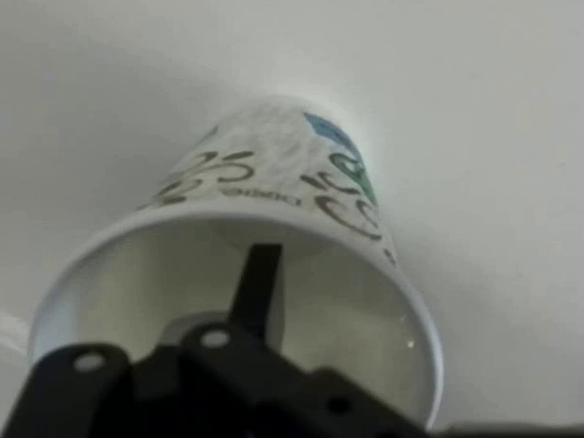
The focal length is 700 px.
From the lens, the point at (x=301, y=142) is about 8 in away.
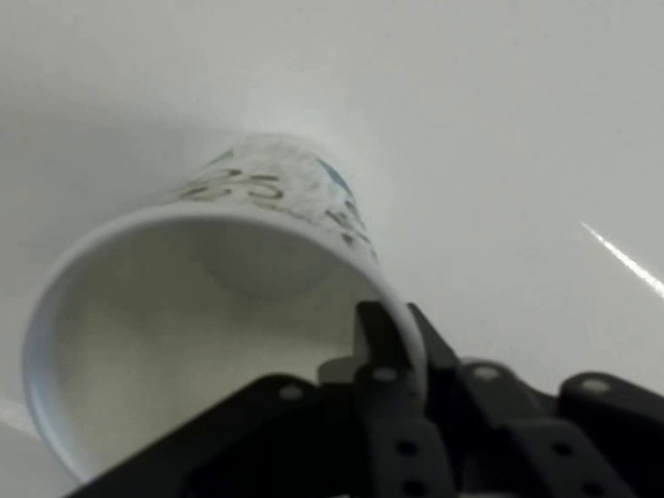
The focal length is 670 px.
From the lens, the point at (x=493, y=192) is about 10 in away.
